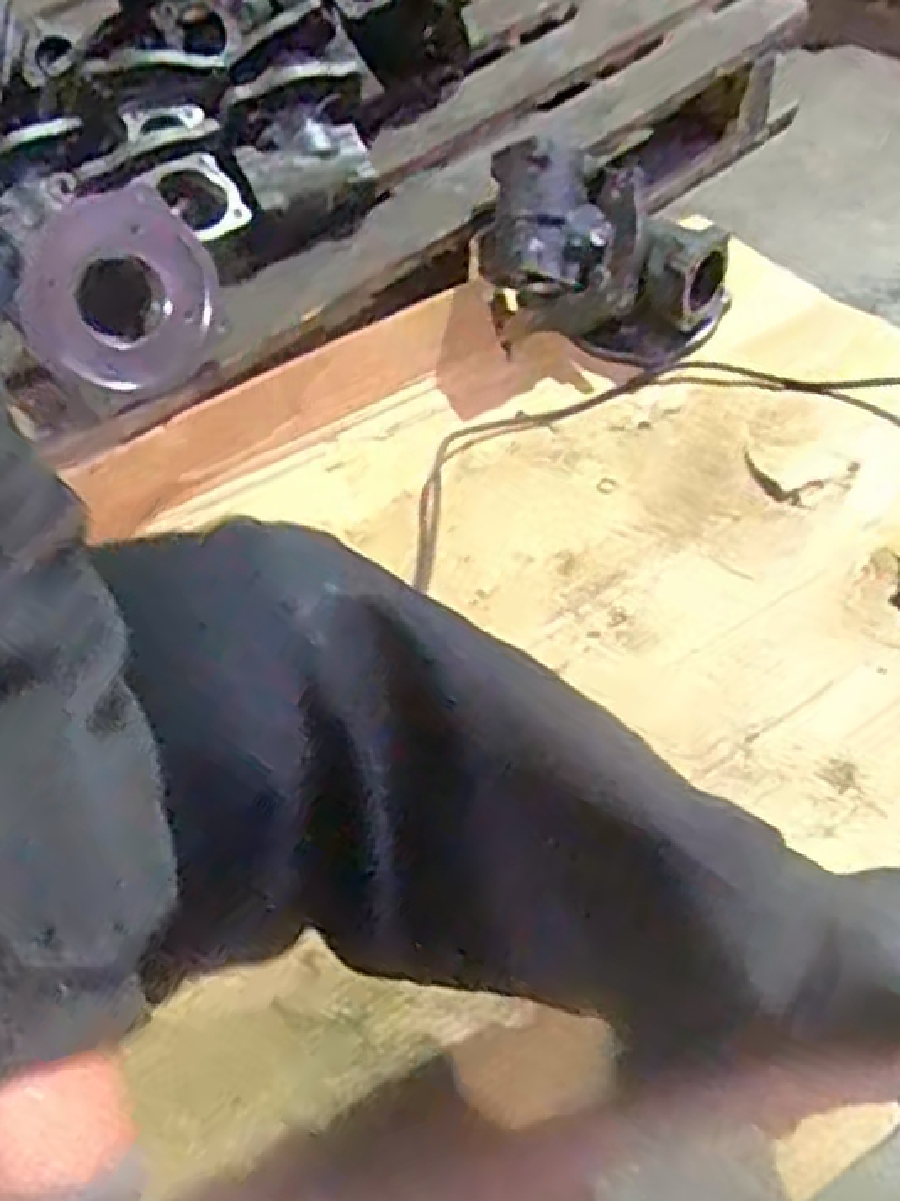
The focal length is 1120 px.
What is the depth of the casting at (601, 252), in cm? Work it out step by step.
Edges: (471, 252), (727, 252)
Real size ~ 24.6 cm
Size in pixels = 727 - 471 = 256 px
Distance = focal length * real size / size in pixels = 1120 * 24.6 / 256 = 107.6 cm
